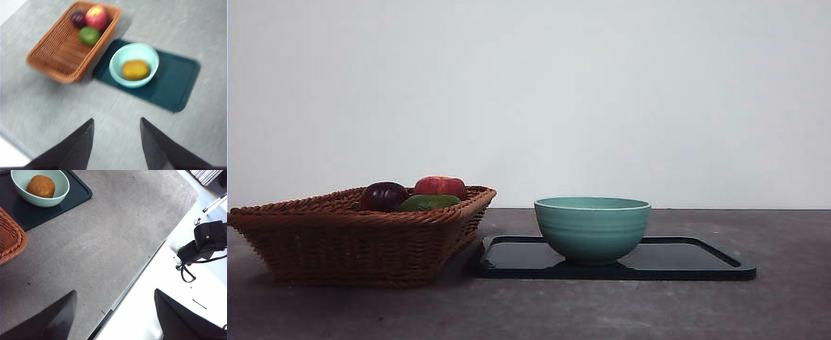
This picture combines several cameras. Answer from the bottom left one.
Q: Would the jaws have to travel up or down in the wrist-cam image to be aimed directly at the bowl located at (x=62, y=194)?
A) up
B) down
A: A
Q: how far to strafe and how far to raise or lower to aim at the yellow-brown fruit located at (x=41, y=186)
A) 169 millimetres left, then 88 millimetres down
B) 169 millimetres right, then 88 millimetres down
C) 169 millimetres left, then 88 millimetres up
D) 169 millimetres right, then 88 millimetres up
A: C
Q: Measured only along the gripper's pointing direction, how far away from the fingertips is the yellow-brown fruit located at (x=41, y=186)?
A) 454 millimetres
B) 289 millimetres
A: B
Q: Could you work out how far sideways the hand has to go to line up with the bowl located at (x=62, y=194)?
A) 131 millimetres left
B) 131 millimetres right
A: A
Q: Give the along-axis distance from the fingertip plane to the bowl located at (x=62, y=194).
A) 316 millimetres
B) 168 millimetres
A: A
